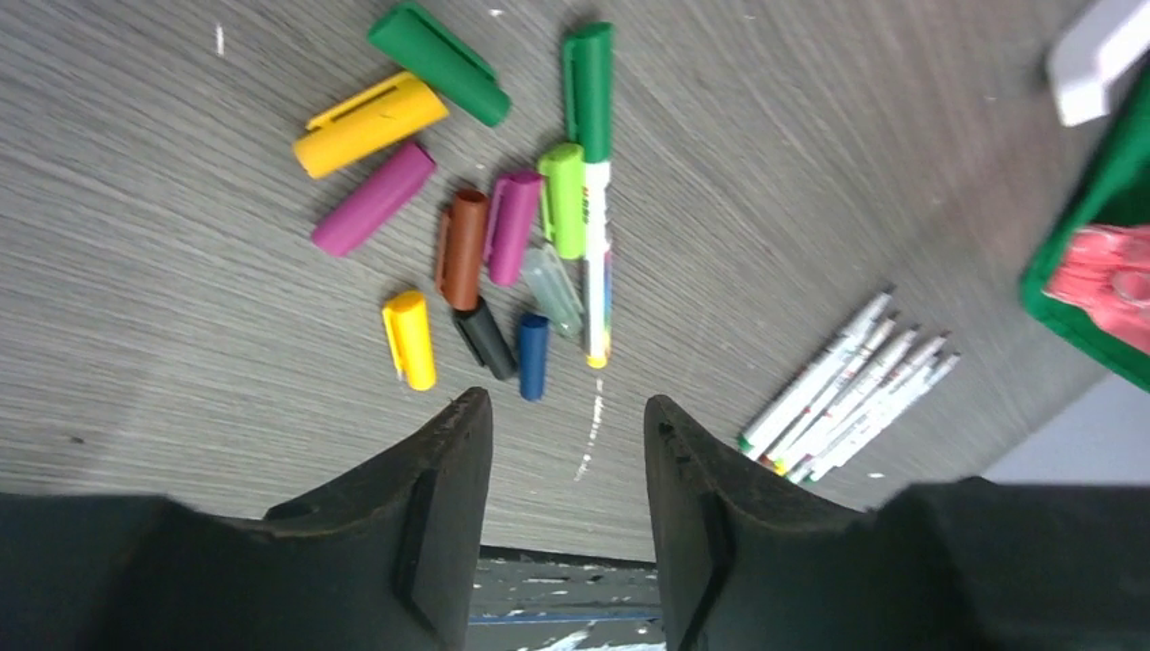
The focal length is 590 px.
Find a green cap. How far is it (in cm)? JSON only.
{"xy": [589, 44], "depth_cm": 16.6}
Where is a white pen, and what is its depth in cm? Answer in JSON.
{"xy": [764, 430], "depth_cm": 37.4}
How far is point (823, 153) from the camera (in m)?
0.249
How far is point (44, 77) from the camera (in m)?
0.130
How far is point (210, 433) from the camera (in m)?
0.209
